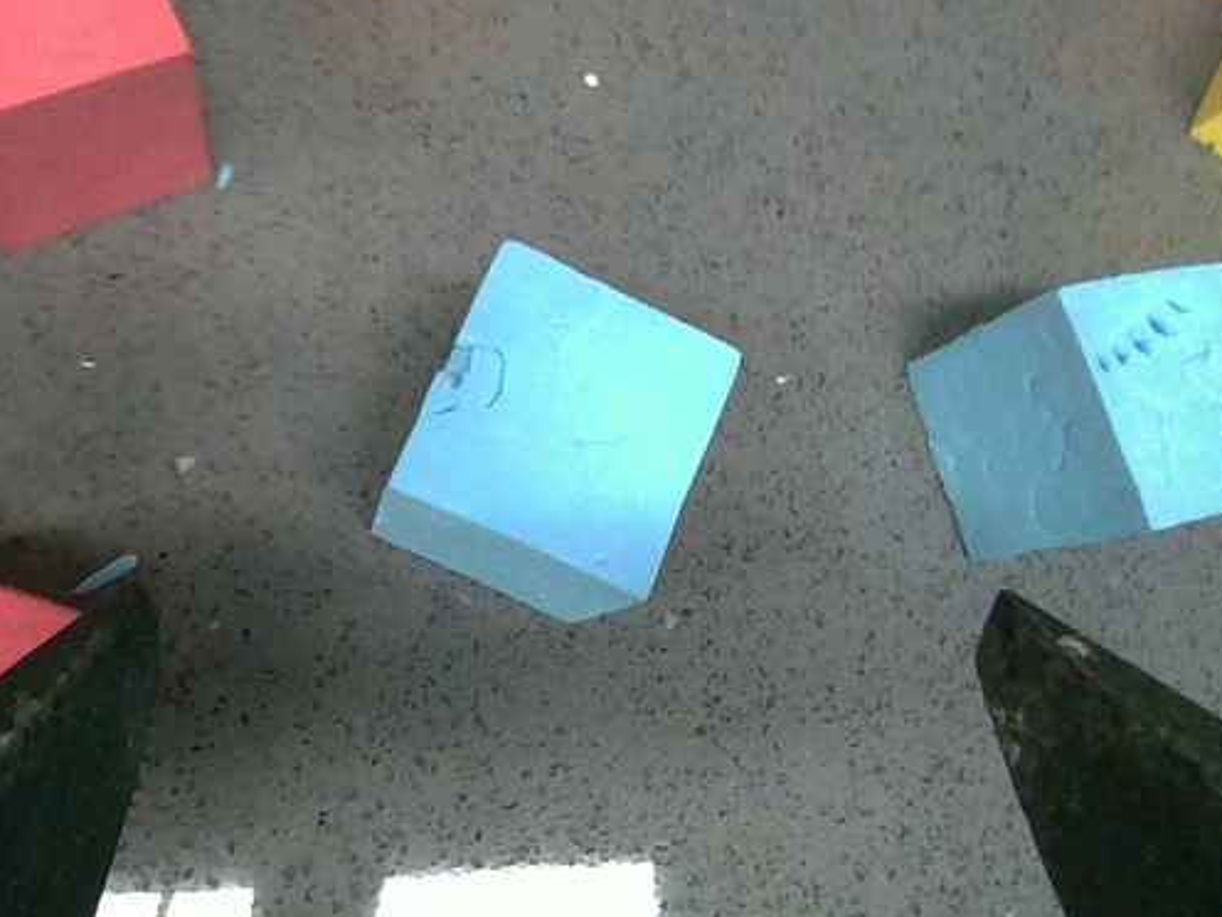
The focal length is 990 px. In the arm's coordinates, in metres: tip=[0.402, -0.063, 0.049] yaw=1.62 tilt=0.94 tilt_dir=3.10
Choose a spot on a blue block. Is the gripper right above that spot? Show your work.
Blue block: pixel (565, 420)
Going straight down, the gripper lands at: (424, 764)
Offset right in the image ≈ 0.020 m
Offset up in the image ≈ 0.063 m
Image right, in the arm's axes = (cos(yaw), sin(yaw)) = (cos(1.62), sin(1.62)) = (-0.049, 0.999)
Image up, in the arm's axes = (-sin(yaw), cos(yaw)) = (-0.999, -0.049)
Move = offset right · image right + offset up · image up = 0.020 · (-0.049, 0.999) + 0.063 · (-0.999, -0.049) = (-0.064, 0.017) m
Target = tip + move = (0.402, -0.063) + (-0.064, 0.017) = (0.338, -0.046) m
Length of the move = √((-0.064)² + 0.017²) = 0.066 m
Lined up (within 0.02 m)? 0.066 ≥ 0.02, so no
